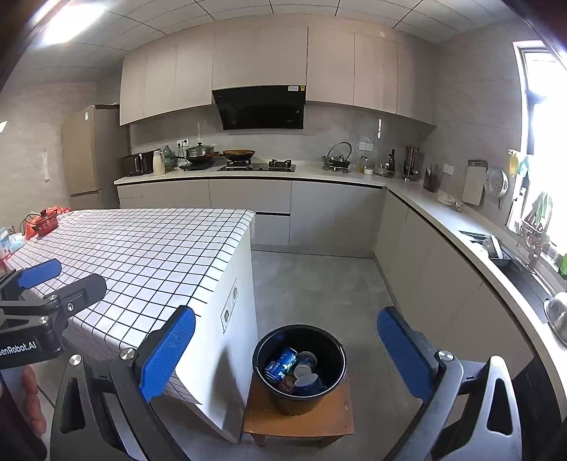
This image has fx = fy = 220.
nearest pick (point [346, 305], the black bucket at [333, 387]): The black bucket at [333, 387].
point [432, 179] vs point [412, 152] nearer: Point [432, 179].
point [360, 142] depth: 2.08 m.
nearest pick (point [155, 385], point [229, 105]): Point [155, 385].
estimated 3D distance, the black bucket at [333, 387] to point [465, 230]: 1.12 m.
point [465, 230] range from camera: 0.92 m.
